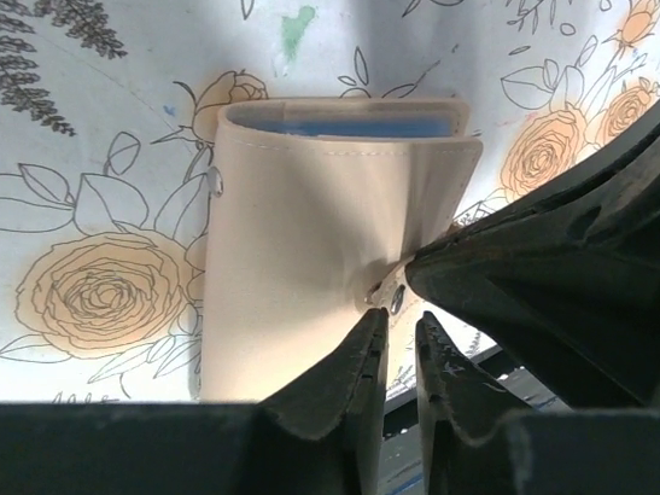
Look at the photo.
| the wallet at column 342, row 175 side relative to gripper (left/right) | left |
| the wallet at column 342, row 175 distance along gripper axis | 1.4 cm |
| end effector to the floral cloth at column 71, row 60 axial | 0.9 cm |
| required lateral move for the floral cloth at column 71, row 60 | left |
